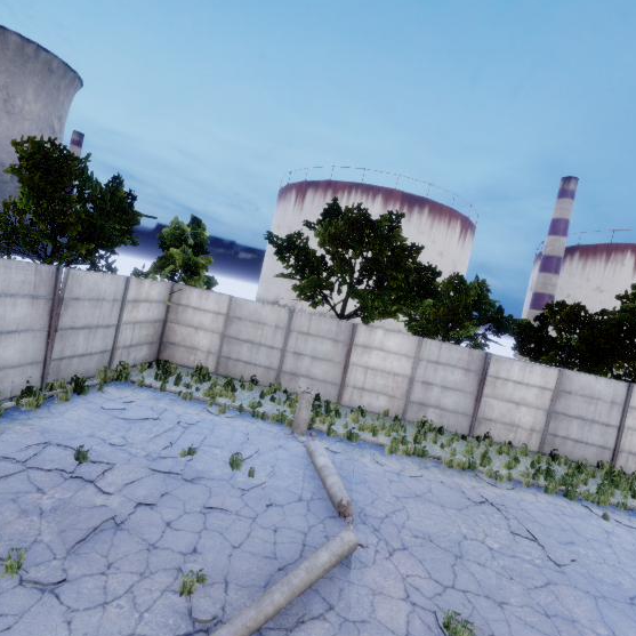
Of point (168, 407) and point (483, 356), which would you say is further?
point (483, 356)

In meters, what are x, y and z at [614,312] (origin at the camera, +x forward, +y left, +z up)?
(18.16, -14.90, 0.30)

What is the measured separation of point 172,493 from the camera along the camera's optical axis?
24.6ft

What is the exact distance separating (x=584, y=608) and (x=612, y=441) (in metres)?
11.3

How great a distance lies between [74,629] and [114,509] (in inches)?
77.3

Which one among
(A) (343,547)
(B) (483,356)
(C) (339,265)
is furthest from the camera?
(C) (339,265)

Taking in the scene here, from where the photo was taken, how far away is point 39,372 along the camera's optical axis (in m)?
10.9

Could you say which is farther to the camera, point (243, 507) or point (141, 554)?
point (243, 507)

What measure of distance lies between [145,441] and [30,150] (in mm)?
11926

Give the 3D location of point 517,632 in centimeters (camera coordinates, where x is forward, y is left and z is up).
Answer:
(586, -313, -490)

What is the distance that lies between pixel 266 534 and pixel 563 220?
8370 centimetres

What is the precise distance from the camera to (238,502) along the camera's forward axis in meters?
7.64

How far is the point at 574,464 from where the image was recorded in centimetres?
1461

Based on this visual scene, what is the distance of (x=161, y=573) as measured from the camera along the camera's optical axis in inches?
218

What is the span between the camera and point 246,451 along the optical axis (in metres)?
9.91

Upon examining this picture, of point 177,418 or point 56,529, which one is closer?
point 56,529

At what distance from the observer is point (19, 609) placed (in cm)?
459

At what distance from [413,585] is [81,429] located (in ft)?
26.9

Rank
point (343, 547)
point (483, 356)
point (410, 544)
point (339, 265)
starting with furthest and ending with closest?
1. point (339, 265)
2. point (483, 356)
3. point (410, 544)
4. point (343, 547)

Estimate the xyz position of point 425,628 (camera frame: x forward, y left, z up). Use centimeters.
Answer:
(556, -159, -458)

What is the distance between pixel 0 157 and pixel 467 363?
9862 cm

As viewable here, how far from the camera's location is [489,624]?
5900 mm

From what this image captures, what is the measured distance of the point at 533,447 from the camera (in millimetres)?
15583
